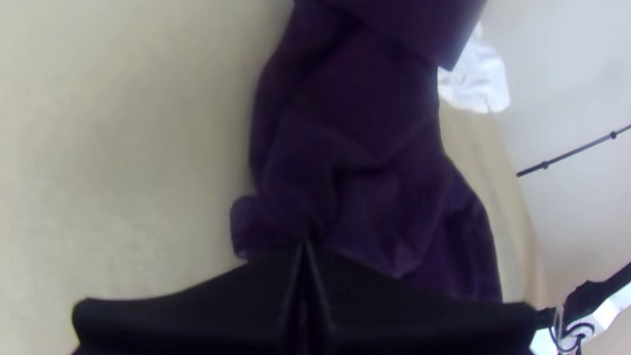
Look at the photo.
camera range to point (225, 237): 0.158m.
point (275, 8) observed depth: 0.250m.
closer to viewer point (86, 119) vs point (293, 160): Point (86, 119).
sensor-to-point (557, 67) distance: 1.372m.
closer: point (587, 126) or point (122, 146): Point (122, 146).
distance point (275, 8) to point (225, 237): 0.191m.
